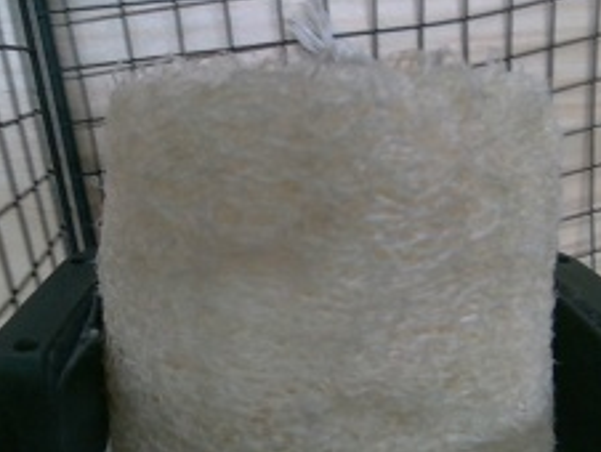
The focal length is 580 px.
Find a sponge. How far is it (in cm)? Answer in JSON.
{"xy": [325, 312], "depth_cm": 6.3}
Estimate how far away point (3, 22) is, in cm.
13.9
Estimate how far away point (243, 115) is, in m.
0.060
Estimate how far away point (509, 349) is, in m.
0.067
